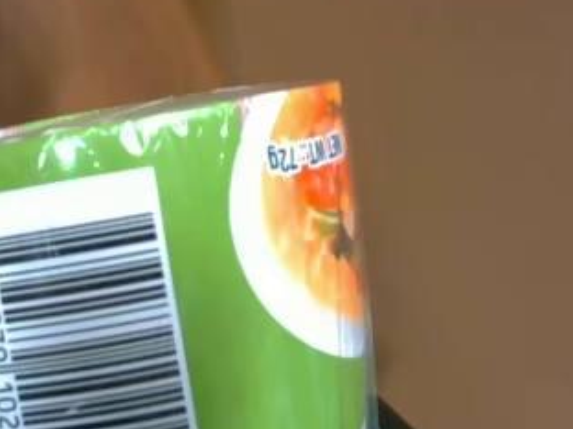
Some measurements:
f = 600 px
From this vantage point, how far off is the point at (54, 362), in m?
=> Roughly 0.060 m
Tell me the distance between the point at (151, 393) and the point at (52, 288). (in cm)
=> Roughly 1.5 cm
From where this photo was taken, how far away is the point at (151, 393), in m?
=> Roughly 0.062 m
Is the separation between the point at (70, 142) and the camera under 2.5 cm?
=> No
